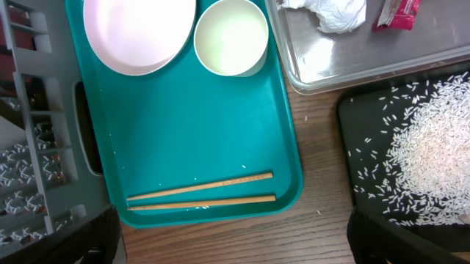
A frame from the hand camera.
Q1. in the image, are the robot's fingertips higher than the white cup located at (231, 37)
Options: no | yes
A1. no

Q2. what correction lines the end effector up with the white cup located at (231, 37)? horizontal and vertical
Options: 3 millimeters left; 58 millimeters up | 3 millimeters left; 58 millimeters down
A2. 3 millimeters left; 58 millimeters up

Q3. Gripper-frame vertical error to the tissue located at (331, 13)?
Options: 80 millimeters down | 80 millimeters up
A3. 80 millimeters up

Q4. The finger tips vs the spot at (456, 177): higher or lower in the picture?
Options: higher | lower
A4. lower

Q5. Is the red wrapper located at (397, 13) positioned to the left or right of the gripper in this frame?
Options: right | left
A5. right

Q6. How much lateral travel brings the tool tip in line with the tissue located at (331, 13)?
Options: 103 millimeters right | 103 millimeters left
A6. 103 millimeters right

